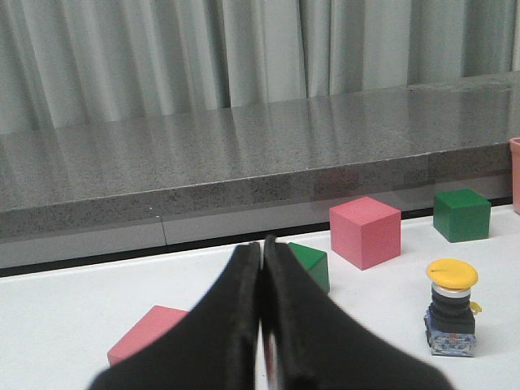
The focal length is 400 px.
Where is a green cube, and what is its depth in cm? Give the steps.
Location: (461, 211)
Endpoints: (461, 189), (461, 240)
Span in pixels = 240 - 189 = 51 px
Physical span ≈ 6.7 cm
Depth = focal length · physical span / span in pixels = 400 · 6.7 / 51 = 52.5 cm
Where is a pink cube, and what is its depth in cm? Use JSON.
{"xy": [366, 225], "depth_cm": 45.6}
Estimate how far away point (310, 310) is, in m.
0.079
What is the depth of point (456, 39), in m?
1.130
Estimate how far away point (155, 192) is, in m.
0.530
